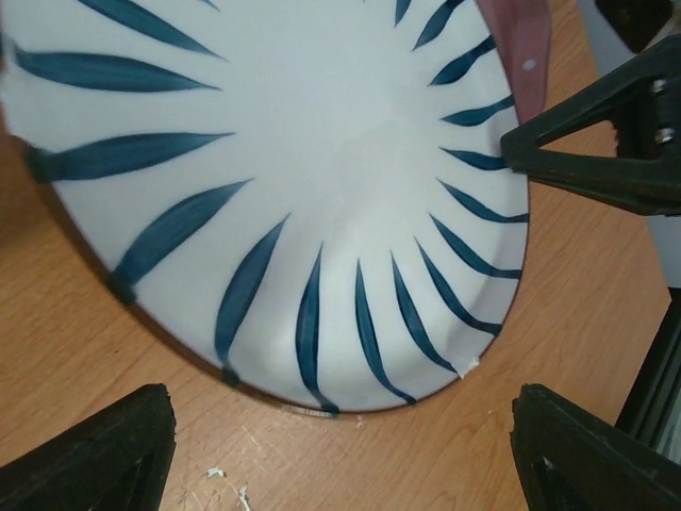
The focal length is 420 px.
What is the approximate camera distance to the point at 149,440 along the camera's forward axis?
80 millimetres

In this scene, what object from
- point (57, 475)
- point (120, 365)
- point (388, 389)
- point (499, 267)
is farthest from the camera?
point (499, 267)

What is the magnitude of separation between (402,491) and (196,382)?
0.138m

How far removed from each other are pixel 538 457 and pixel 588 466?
0.66 inches

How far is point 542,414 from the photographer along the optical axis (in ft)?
0.256

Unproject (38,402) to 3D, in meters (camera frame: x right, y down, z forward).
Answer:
(-0.101, 0.049, 0.139)

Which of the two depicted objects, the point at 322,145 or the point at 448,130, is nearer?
the point at 322,145

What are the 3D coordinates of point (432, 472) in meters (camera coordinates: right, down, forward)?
(0.056, 0.127, 0.244)

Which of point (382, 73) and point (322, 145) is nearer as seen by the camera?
point (322, 145)

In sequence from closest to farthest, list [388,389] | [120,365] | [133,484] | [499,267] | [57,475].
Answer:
[57,475] → [133,484] → [388,389] → [120,365] → [499,267]

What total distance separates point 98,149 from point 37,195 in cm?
7.4

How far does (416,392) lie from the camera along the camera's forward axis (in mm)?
132

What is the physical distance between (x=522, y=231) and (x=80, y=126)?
17.1 cm

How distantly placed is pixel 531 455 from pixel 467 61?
6.79 inches

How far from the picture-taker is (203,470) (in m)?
0.170

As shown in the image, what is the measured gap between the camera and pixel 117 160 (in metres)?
0.089

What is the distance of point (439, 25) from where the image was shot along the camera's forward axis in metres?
0.186

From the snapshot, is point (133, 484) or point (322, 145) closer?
point (133, 484)

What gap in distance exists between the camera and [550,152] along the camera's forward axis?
0.189 m

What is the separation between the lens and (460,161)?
187mm

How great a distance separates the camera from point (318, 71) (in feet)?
0.493

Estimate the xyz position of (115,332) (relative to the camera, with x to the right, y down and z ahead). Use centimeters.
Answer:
(-8.2, 2.8, 15.2)

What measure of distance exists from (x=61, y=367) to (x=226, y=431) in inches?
2.70
